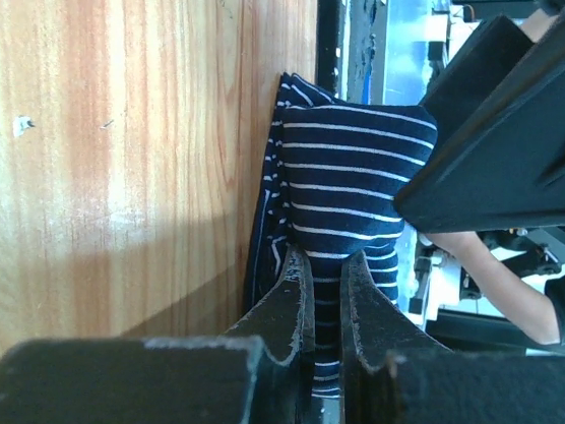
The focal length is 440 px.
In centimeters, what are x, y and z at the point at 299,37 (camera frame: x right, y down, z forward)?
(0.7, -6.7, 16.8)

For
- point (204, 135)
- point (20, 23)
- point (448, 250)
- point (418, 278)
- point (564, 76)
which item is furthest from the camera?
point (448, 250)

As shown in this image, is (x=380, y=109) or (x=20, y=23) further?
(x=380, y=109)

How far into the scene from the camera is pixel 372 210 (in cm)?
13.1

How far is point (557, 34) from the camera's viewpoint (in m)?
0.092

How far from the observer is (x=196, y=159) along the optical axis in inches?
4.43

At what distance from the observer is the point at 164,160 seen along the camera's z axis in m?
0.101

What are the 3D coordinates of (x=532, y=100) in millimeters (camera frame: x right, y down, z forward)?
(58, -26, 95)

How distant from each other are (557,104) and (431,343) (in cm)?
6.4

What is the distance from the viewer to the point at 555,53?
8.7cm

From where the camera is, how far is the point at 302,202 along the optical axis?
135 millimetres

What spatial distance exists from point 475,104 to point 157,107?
12.4cm

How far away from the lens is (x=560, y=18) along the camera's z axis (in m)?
0.099

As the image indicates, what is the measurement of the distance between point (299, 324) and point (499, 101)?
67mm

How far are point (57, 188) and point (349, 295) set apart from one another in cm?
6.2

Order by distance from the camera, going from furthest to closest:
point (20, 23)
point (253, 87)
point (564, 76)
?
1. point (253, 87)
2. point (564, 76)
3. point (20, 23)

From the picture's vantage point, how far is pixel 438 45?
26.85 inches

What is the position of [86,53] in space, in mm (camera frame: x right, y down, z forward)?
(-33, -27, 78)

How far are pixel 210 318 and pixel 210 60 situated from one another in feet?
0.229

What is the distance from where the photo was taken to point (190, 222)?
0.370ft

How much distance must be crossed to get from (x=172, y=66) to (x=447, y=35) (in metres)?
0.759

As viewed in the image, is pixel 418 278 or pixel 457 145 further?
pixel 418 278

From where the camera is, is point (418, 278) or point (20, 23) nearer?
point (20, 23)
